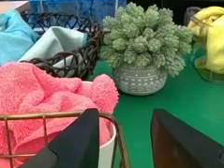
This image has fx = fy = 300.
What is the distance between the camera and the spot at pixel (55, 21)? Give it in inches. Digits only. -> 24.4
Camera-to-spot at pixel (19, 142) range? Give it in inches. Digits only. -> 10.1
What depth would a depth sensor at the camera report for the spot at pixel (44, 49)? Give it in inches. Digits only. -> 17.5
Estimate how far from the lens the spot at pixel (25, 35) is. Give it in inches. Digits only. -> 18.6
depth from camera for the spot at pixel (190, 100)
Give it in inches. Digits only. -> 19.8
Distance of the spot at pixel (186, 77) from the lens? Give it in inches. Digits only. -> 22.9
